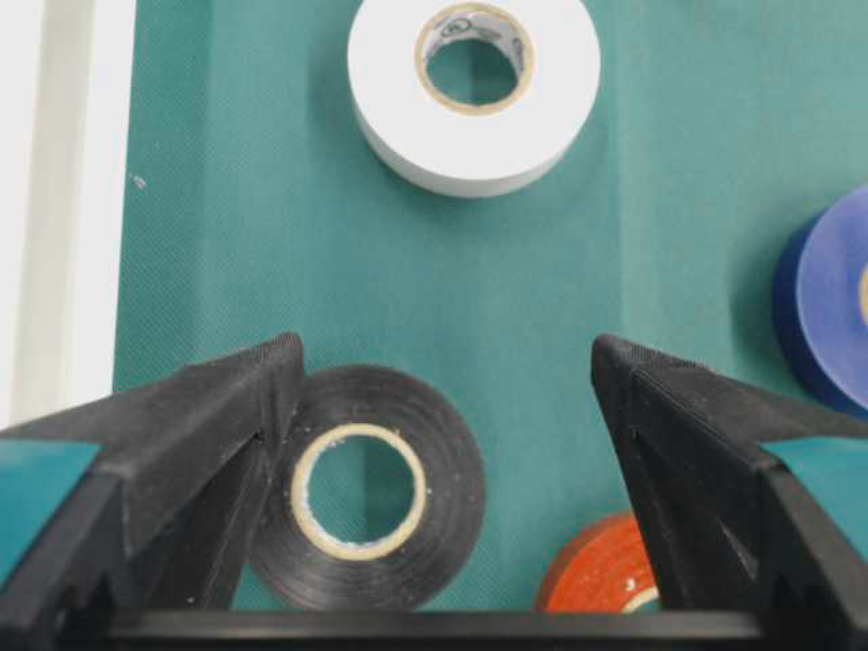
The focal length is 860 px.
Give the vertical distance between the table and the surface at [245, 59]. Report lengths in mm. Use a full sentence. The surface at [245, 59] is 0 millimetres above the table.
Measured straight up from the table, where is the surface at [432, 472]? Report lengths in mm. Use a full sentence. Measured up from the table, the surface at [432, 472] is at 18 millimetres.
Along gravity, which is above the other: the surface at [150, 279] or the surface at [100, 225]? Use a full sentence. The one that's higher is the surface at [100, 225].
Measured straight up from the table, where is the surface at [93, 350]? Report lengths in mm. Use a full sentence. Measured up from the table, the surface at [93, 350] is at 44 millimetres.
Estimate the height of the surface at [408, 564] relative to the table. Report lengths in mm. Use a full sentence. The surface at [408, 564] is 18 millimetres above the table.
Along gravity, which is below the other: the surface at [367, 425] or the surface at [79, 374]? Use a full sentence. The one that's lower is the surface at [367, 425].
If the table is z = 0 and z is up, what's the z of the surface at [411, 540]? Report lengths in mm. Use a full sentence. The surface at [411, 540] is 18 millimetres above the table.
